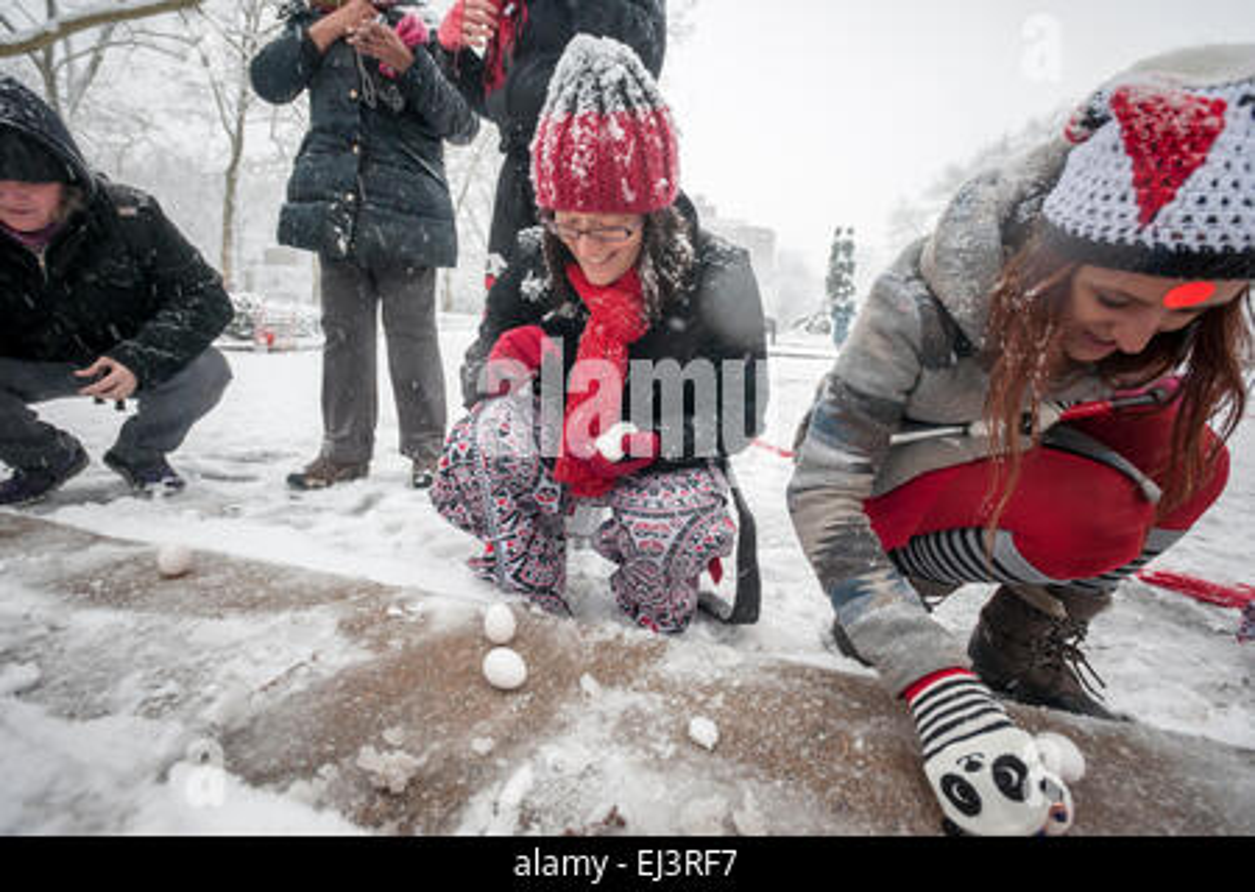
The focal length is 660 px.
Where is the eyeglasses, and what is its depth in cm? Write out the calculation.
Location: (592, 232)
Opposite edges: (545, 227), (631, 235)
Size in the image = sqrt((631 - 545)^2 + (235 - 227)^2) = 86 px
Real size ≈ 12.7 cm
Distance = focal length * real size / size in the image = 660 * 12.7 / 86 = 97.5 cm
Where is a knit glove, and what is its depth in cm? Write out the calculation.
Location: (983, 762)
Opposite edges: (918, 681), (1047, 834)
Size in the image = sqrt((1047 - 918)^2 + (834 - 681)^2) = 200 px
Real size ≈ 19.3 cm
Distance = focal length * real size / size in the image = 660 * 19.3 / 200 = 63.7 cm
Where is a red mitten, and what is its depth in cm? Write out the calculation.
Location: (623, 452)
Opposite edges: (589, 464), (659, 439)
Size in the image = sqrt((659 - 589)^2 + (464 - 439)^2) = 74 px
Real size ≈ 11.7 cm
Distance = focal length * real size / size in the image = 660 * 11.7 / 74 = 104.4 cm
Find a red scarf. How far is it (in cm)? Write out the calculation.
Location: (601, 347)
Opposite edges: (573, 494), (628, 271)
Size in the image = sqrt((628 - 573)^2 + (494 - 271)^2) = 230 px
Real size ≈ 36.6 cm
Distance = focal length * real size / size in the image = 660 * 36.6 / 230 = 105.0 cm
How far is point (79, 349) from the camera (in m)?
1.444
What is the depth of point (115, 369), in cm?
134.1
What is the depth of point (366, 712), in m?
0.736
